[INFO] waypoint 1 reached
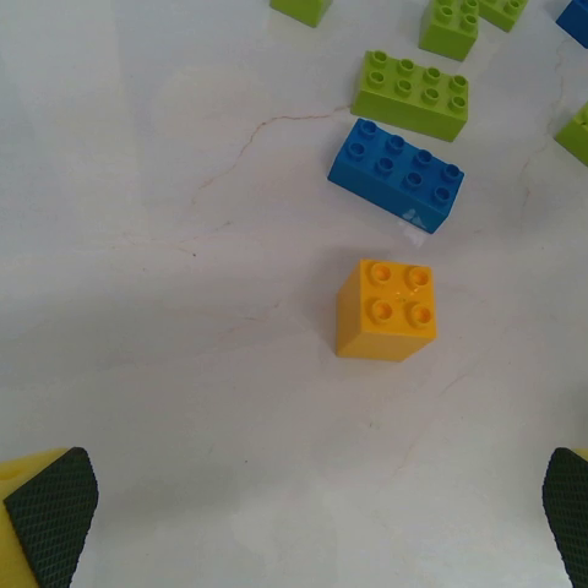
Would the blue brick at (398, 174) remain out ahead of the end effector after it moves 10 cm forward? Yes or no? Yes.
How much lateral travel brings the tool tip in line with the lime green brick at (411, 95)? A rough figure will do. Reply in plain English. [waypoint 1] Lining my fingers up with the lime green brick at (411, 95) takes a sideways move of 5 cm to the right.
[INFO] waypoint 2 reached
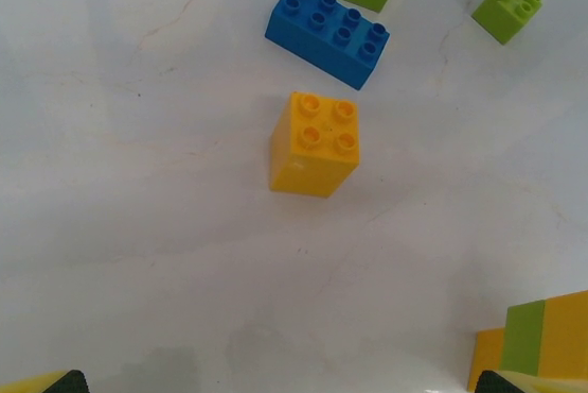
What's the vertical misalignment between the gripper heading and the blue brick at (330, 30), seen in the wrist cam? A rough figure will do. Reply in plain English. The up/down offset of the blue brick at (330, 30) from the tool axis, in the tool frame, is 8 cm up.
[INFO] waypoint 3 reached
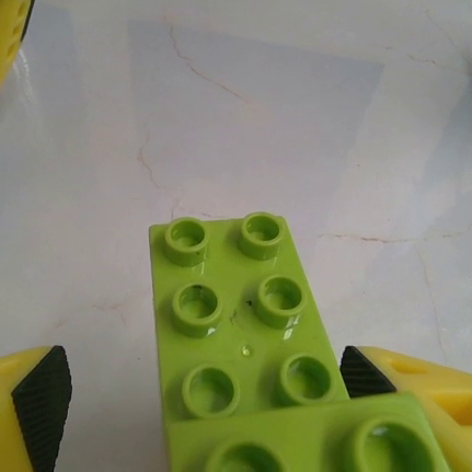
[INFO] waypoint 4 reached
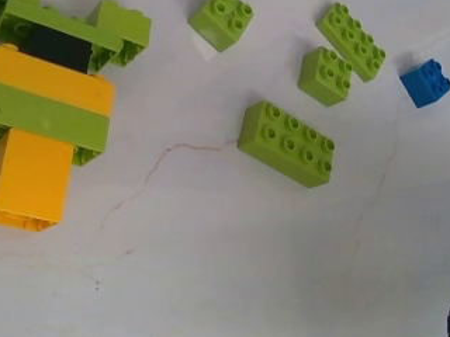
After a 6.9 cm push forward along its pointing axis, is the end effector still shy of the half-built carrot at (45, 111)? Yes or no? Yes.
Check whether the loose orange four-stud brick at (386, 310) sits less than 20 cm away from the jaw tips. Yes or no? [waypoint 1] Yes.
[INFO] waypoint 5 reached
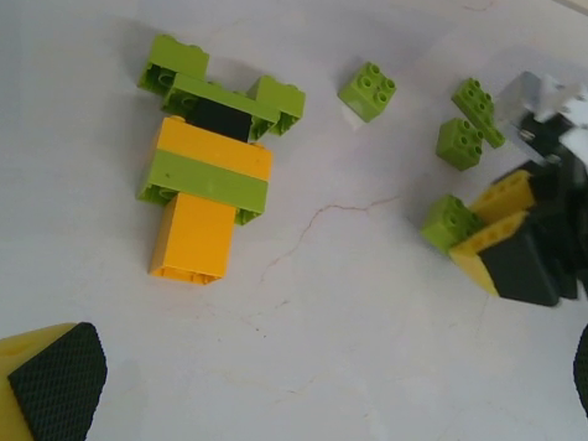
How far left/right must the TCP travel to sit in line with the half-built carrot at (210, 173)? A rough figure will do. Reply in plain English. The left/right gap between the gripper fingers and the half-built carrot at (210, 173) measures 7 cm to the left.
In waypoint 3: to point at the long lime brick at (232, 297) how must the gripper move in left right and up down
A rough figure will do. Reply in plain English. Lining up the fingers on the long lime brick at (232, 297) means moving them 1 cm to the right and 2 cm up.
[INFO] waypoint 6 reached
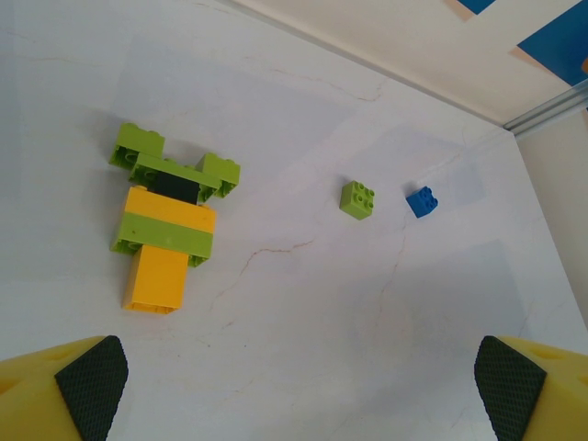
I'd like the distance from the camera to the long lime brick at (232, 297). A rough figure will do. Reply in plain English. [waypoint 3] Relative to the camera, the long lime brick at (232, 297) sits at a depth of 8 cm.
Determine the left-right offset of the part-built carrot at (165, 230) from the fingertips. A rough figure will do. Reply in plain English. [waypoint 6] In the left-right direction, the part-built carrot at (165, 230) is displaced from the claw by 9 cm to the left.
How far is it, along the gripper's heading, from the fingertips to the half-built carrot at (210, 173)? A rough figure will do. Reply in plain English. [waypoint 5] Along the tool axis, the half-built carrot at (210, 173) sits beyond the tool tip by 16 cm.
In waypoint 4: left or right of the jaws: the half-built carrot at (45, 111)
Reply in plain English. Relative to the end effector, the half-built carrot at (45, 111) falls on the left.
